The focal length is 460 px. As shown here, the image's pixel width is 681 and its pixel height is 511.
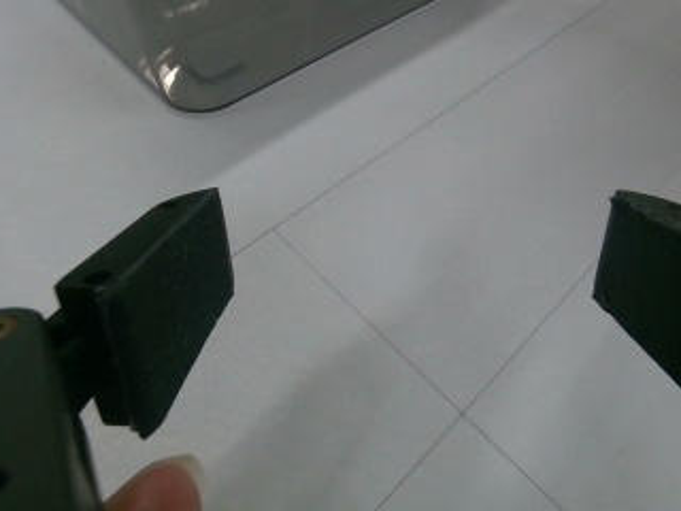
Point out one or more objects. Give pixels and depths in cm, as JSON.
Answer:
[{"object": "bin", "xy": [209, 52], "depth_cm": 22.8}]

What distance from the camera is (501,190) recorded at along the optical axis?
18.5cm

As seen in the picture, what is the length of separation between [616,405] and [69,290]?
0.485ft

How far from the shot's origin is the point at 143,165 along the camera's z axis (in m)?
0.19

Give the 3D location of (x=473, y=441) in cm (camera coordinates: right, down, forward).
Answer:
(3.9, 5.5, 13.2)

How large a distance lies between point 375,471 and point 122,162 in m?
0.15

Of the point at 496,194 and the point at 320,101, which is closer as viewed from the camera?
the point at 496,194

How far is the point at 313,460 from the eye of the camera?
0.430 ft

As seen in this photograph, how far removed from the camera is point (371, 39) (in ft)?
0.78

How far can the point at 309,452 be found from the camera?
132 mm

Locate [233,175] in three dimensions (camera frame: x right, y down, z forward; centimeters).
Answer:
(-4.2, -3.2, 18.9)

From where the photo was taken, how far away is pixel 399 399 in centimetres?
14.0

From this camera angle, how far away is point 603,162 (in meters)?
0.19

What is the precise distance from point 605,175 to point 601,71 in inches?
2.96

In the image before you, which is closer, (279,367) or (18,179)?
(279,367)

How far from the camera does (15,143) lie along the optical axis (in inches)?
7.81
